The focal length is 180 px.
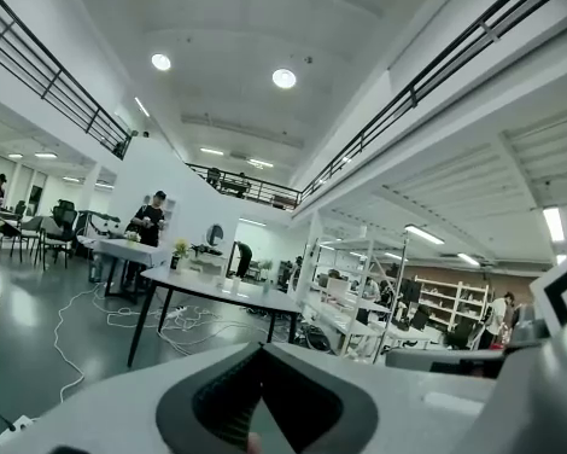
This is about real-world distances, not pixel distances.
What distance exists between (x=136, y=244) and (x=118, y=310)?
86.3 centimetres

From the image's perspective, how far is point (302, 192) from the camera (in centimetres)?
711.8

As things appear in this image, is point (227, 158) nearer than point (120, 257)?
No

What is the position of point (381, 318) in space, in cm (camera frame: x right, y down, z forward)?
(322.4, 280.2, 509.2)

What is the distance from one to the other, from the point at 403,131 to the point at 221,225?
4.37 m

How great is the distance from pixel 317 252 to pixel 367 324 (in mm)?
1845

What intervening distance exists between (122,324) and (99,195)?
649.7 cm

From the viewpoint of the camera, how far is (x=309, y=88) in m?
5.18

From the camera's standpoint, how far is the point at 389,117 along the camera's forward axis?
2.72 m

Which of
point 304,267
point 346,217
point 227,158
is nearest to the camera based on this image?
point 304,267

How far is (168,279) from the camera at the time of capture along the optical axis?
3.398 feet

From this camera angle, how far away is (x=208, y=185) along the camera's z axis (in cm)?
489.0

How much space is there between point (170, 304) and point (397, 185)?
161.30 inches

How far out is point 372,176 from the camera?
2.51 metres

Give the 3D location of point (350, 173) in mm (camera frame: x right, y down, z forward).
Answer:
(1153, -937, 3098)

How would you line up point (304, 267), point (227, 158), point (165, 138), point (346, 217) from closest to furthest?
point (304, 267) → point (346, 217) → point (165, 138) → point (227, 158)

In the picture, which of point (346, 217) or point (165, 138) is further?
point (165, 138)

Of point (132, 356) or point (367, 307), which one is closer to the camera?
point (132, 356)

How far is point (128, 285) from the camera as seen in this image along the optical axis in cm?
218.0

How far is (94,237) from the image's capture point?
2971 mm

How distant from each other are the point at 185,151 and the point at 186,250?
940.2 cm

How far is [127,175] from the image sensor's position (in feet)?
13.95

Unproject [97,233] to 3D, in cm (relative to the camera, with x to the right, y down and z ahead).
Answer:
(-433.9, -0.6, 303.8)
